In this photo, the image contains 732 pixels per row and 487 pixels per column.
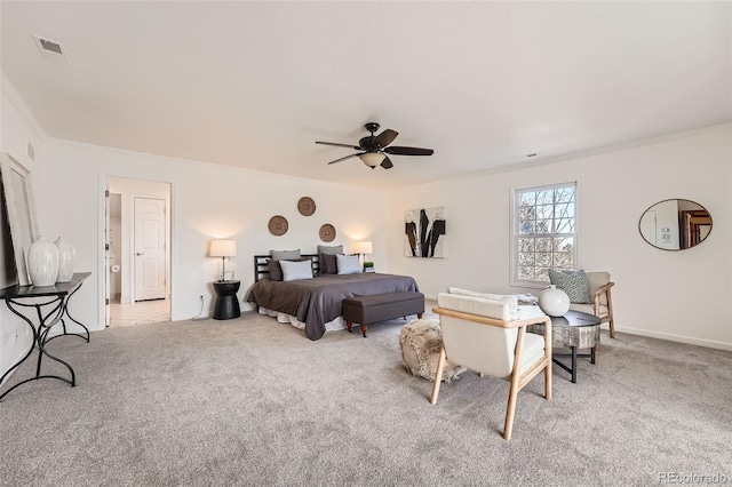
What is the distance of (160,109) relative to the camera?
3154 millimetres

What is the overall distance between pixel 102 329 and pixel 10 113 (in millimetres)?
2751

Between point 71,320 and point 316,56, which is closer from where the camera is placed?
point 316,56

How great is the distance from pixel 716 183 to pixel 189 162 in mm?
6773

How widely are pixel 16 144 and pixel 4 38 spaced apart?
1.42m

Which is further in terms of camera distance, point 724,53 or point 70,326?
point 70,326

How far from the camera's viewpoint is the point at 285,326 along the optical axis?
4.60 meters

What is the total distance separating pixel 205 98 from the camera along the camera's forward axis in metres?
2.93

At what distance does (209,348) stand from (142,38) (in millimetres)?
2895

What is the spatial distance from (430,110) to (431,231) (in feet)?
12.0

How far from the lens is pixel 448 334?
228cm

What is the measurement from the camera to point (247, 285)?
18.5ft

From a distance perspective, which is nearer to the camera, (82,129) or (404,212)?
(82,129)

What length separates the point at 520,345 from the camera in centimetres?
203

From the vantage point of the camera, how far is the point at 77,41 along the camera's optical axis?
6.94 ft

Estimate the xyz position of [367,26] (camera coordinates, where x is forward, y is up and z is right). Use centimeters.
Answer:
(198, 130, 1)

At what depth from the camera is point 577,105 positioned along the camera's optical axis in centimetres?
309

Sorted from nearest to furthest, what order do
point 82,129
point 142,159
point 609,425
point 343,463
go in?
point 343,463, point 609,425, point 82,129, point 142,159

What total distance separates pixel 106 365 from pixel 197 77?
2.73 metres

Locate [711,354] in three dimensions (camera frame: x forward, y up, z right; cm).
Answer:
(340, -115, 358)

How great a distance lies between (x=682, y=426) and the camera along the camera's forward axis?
6.71 feet

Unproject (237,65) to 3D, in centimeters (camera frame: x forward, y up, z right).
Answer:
(240, 130, -94)

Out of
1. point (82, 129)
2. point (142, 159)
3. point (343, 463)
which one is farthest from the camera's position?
point (142, 159)
